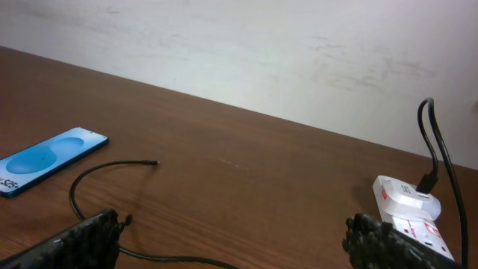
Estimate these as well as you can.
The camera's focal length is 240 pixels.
Please report the left/right offset of the phone located at [33, 164] from the gripper. (in mm) A rough figure will do. Don't use digits.
left two hundred eighty-three millimetres
Determine the axial distance between the fingertips and the phone located at [33, 164]. (in mm) A rough figure will do. Don't use digits.
two hundred eleven millimetres
